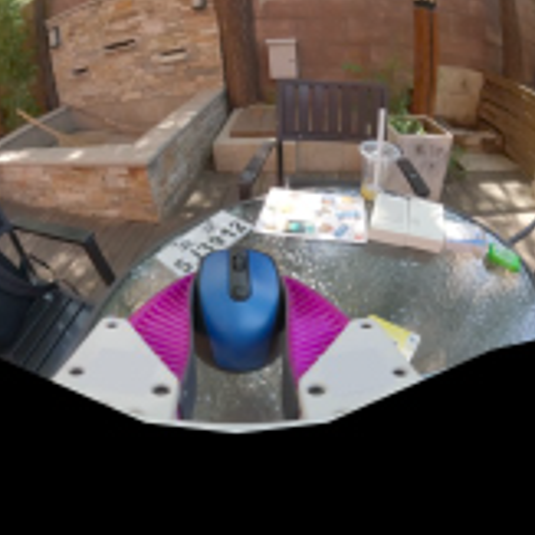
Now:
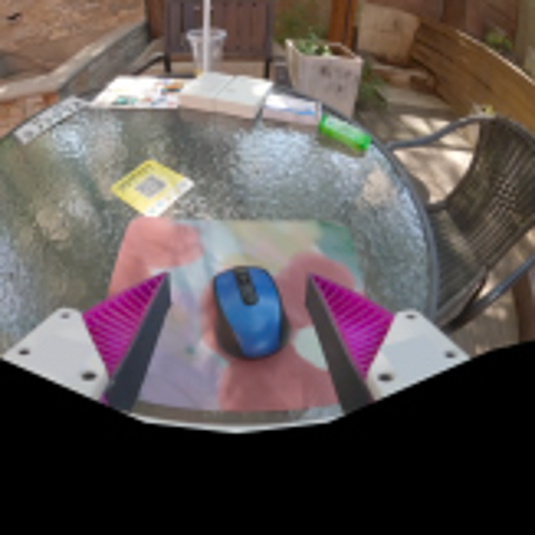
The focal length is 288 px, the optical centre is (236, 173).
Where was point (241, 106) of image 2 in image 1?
[429, 241]
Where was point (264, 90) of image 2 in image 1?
[440, 217]
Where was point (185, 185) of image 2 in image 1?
[413, 340]
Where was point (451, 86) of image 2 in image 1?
[517, 144]
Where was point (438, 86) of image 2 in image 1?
[505, 146]
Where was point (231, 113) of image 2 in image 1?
[420, 247]
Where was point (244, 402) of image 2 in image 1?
out of view
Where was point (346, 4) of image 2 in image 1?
[429, 74]
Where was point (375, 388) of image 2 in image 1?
on the gripper
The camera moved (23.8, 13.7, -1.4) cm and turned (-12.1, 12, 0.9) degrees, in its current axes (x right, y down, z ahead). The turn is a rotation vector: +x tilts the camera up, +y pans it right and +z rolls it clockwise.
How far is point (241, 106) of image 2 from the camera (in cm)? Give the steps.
Match in image 1: (429, 241)
Lens distortion: too large to triangulate
Estimated depth ≈ 49.7 cm
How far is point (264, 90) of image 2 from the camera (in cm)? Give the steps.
Match in image 1: (440, 217)
Lens distortion: too large to triangulate
Estimated depth ≈ 53.5 cm
